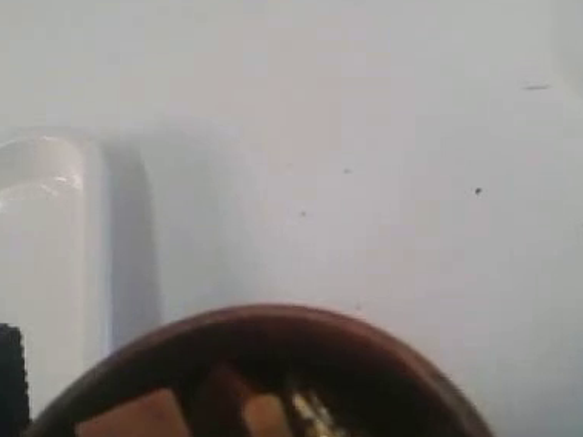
- What distance is the point at (269,331) from the camera at? Reply in plain English.
- Estimated at 107 mm.
- Am I right that the point at (60,10) is closer to the camera than the point at (282,159), or not? Yes or no?
- no
- Based on this photo, what's the distance between the point at (282,159) and the point at (60,10)? Reply in plain English.
- It comes to 152 mm.
- Compared with the point at (440,100), is the point at (203,34) closer to the camera? Yes or no?
- no
- how far is it the point at (269,331) to the point at (440,100)
Reply in plain English.
- I'd say 153 mm.
